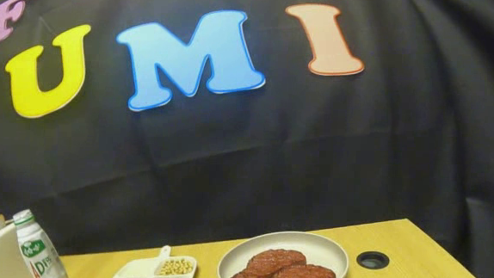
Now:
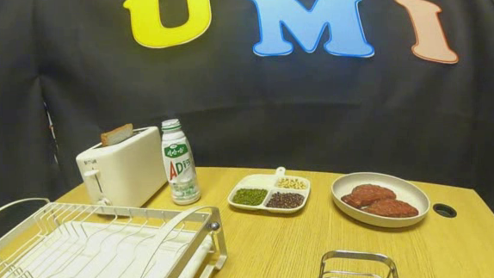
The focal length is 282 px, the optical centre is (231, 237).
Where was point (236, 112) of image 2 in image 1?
[118, 181]
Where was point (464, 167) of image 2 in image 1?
[391, 192]
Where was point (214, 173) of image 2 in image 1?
[98, 261]
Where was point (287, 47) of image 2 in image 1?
[164, 95]
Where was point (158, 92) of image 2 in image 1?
[41, 169]
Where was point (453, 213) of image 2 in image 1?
[385, 260]
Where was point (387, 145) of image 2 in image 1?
[297, 188]
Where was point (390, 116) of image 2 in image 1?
[294, 154]
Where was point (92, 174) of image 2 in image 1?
out of view
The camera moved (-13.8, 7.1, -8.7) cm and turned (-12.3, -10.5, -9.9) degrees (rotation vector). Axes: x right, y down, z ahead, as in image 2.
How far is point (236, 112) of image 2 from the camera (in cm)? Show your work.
In image 1: (118, 181)
Lens distortion: too large to triangulate
Estimated depth ≈ 74.5 cm
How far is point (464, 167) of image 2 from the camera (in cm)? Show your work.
In image 1: (391, 192)
Lens distortion: too large to triangulate
Estimated depth ≈ 64.6 cm
